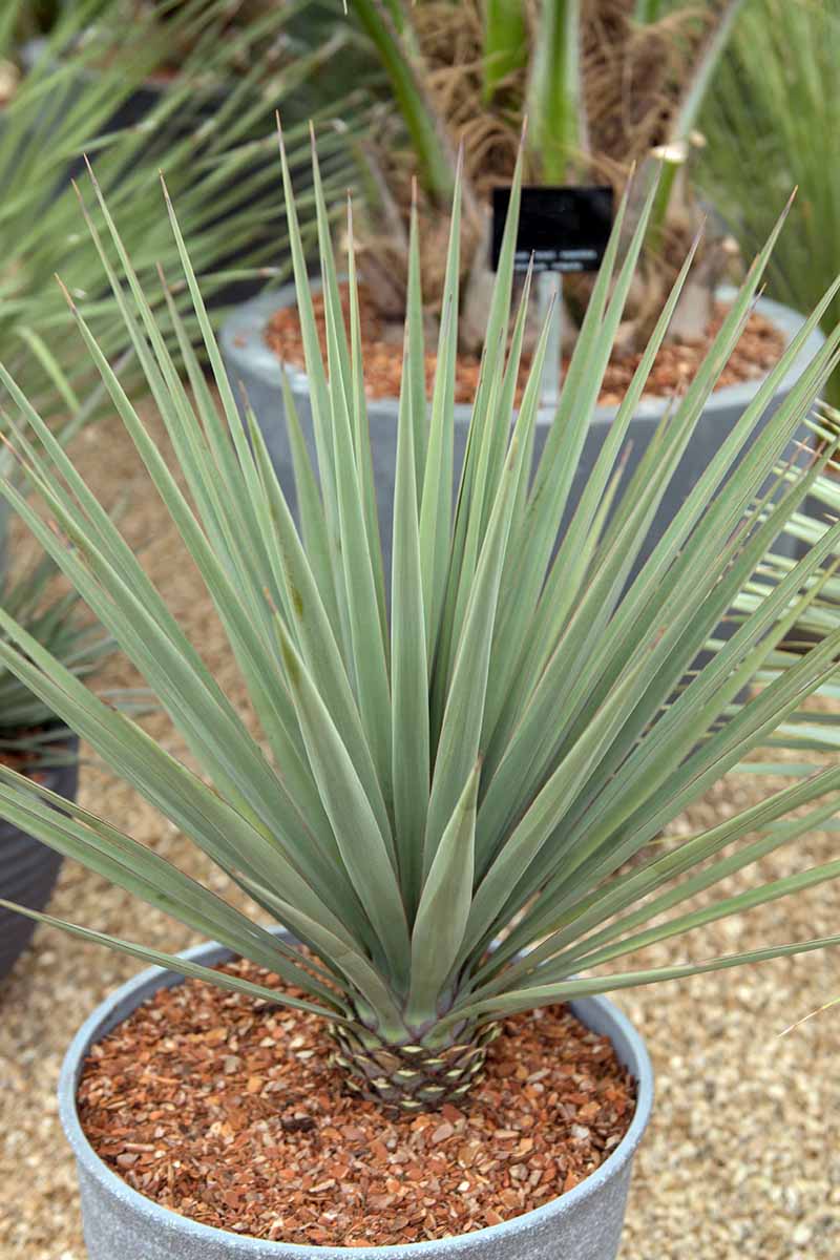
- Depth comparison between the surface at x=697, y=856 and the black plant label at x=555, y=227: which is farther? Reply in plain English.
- Comparing how far the surface at x=697, y=856 and the black plant label at x=555, y=227 are from the camera, the farther is the black plant label at x=555, y=227.
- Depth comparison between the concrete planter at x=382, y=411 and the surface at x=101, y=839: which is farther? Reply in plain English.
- Comparing how far the concrete planter at x=382, y=411 and the surface at x=101, y=839 are from the camera, the farther is the concrete planter at x=382, y=411.
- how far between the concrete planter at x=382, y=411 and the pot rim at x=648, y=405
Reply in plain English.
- From the concrete planter at x=382, y=411 to the pot rim at x=648, y=405 it is 26.9 cm.
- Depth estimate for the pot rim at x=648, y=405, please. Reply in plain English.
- The distance from the camera to the pot rim at x=648, y=405 is 226.8 cm.
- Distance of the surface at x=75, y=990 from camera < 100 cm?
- no
